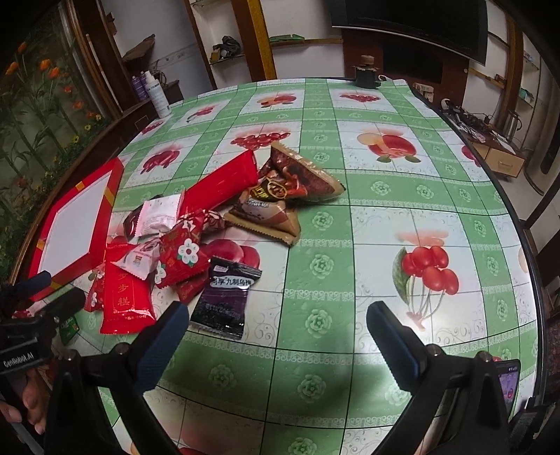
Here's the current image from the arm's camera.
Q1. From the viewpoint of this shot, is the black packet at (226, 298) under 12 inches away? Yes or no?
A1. Yes

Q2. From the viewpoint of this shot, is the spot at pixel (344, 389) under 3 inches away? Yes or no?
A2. No

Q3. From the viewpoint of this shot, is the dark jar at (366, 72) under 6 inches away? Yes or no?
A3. No

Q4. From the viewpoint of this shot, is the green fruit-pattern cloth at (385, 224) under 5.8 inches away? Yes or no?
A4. No

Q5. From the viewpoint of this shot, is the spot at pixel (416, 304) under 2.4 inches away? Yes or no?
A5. No

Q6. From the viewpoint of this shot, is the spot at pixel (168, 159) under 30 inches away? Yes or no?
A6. Yes

